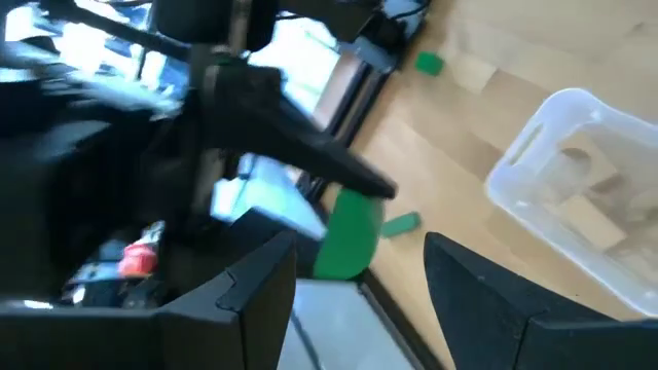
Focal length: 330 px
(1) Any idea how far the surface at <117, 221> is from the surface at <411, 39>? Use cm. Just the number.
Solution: 59.8
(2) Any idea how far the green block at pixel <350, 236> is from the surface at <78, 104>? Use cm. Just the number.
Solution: 11.3
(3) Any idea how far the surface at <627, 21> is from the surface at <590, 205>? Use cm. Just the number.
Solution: 21.2
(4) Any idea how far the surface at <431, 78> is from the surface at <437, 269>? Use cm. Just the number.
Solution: 53.9
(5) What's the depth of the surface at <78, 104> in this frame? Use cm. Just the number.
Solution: 12.0
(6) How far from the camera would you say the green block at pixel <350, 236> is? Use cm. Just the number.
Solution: 13.8
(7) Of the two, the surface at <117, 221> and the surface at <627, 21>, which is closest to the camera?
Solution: surface at <117, 221>
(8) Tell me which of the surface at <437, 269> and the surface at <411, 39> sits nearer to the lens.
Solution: surface at <437, 269>
